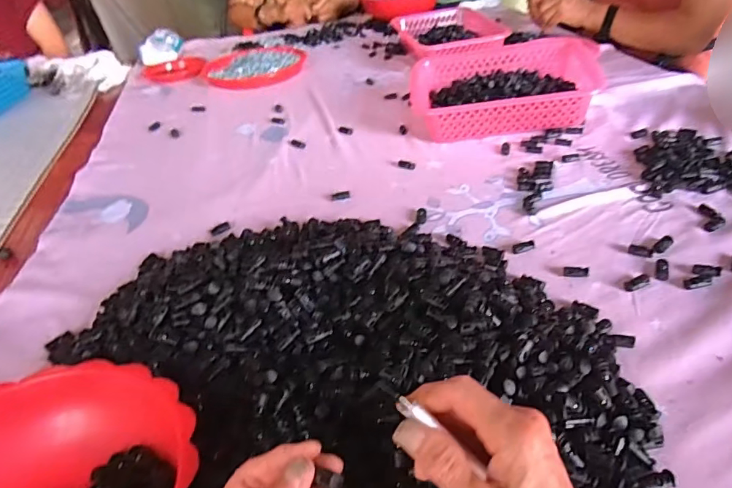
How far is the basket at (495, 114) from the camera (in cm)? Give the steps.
Opposite edges: (409, 101), (606, 77)
Actual span ≈ 35.6 cm
Span in the image = √((606 - 409)² + (101 - 77)²) = 198 px
Focal length ≈ 480 px
Distance from the camera = focal length · actual span / span in the image = 480 · 35.6 / 198 = 86.3 cm
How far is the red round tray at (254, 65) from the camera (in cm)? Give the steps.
Opposite edges: (202, 74), (306, 58)
Actual span ≈ 27.1 cm
Span in the image = √((306 - 202)² + (74 - 58)²) = 105 px
Distance from the camera = focal length · actual span / span in the image = 480 · 27.1 / 105 = 123.9 cm
